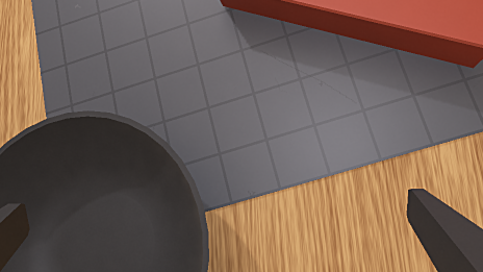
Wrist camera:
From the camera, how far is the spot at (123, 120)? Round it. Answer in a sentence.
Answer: That's 22 centimeters.
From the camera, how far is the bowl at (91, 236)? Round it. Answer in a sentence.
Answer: That's 24 centimeters.
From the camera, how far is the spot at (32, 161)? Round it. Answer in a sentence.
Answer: That's 24 centimeters.
